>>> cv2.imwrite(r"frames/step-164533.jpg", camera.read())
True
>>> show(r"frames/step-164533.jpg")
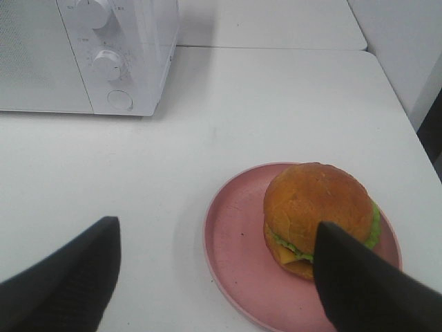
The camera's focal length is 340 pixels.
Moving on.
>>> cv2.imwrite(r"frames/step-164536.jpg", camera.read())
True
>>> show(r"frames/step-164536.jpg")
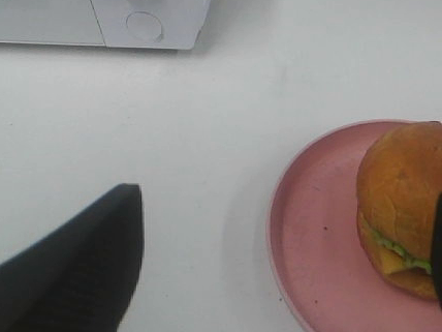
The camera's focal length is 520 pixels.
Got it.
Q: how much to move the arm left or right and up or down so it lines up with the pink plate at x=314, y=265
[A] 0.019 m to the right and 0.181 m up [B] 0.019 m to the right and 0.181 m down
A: B
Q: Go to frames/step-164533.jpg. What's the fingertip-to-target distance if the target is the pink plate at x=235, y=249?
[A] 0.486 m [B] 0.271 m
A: B
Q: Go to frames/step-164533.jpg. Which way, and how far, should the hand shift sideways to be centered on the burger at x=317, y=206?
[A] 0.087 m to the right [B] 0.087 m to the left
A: A
